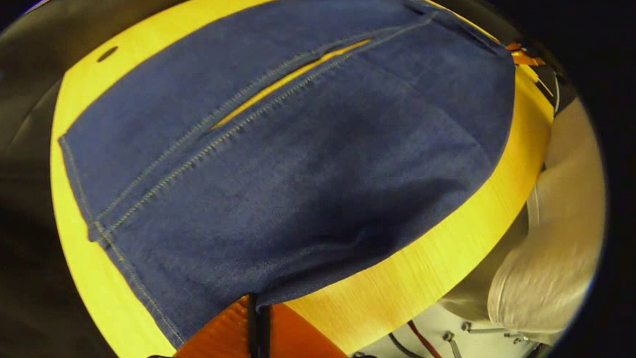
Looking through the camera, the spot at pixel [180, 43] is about 196 mm away.
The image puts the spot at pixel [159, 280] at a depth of 115 mm.
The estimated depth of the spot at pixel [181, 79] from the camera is 171 mm.
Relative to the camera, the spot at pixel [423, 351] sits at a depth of 757 mm.
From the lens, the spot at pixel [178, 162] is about 142 mm away.
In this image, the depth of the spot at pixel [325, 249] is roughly 130 mm.
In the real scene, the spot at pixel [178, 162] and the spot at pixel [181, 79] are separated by 103 mm, point to point.
